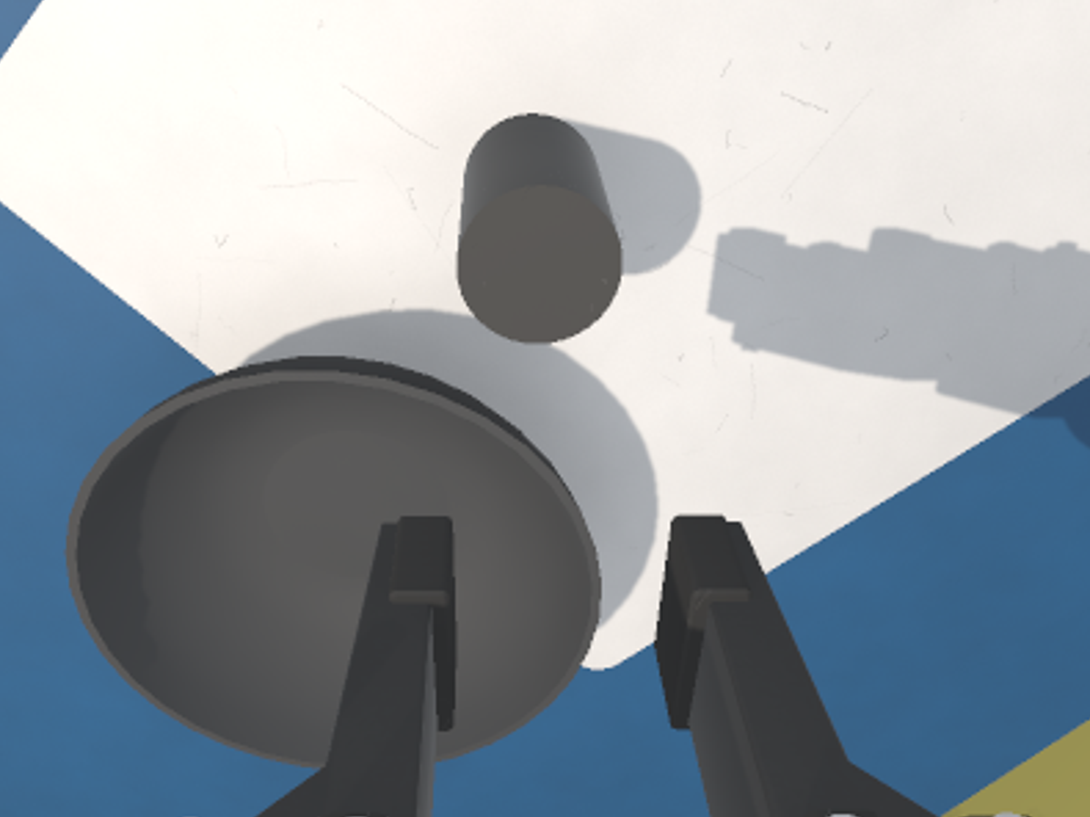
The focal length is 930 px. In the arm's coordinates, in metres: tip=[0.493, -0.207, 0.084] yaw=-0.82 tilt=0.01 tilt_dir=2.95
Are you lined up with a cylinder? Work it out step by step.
Cylinder: pixel (536, 233)
Spot straight below the gripper: (534, 291)
Error right in the image ~ 0.000 m
Error up in the image ~ 0.013 m
Image right, in the arm's axes = (cos(yaw), sin(yaw)) = (cos(-0.82), sin(-0.82)) = (0.682, -0.731)
Image up, in the arm's axes = (-sin(yaw), cos(yaw)) = (0.731, 0.682)
Move = error right * image right + error up * image up = 0.000 * (0.682, -0.731) + 0.013 * (0.731, 0.682) = (0.010, 0.009) m
New position = tip + move = (0.493, -0.207) + (0.010, 0.009) = (0.503, -0.198) m
Length of the move = sqrt(0.010**2 + 0.009**2) = 0.013 m
Lined up (within 0.02 m)? 0.013 < 0.02, so yes
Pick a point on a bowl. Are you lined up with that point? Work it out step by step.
Bowl: pixel (285, 539)
Spot straight below the gripper: (534, 291)
Error right in the image ~ -0.083 m
Error up in the image ~ -0.118 m
Image right, in the arm's axes = (cos(yaw), sin(yaw)) = (cos(-0.82), sin(-0.82)) = (0.682, -0.731)
Image up, in the arm's axes = (-sin(yaw), cos(yaw)) = (0.731, 0.682)
Move = error right * image right + error up * image up = -0.083 * (0.682, -0.731) + (-0.118) * (0.731, 0.682) = (-0.143, -0.020) m
New position = tip + move = (0.493, -0.207) + (-0.143, -0.020) = (0.350, -0.227) m
Length of the move = sqrt((-0.143)**2 + (-0.020)**2) = 0.144 m
Lined up (within 0.02 m)? 0.144 >= 0.02, so no
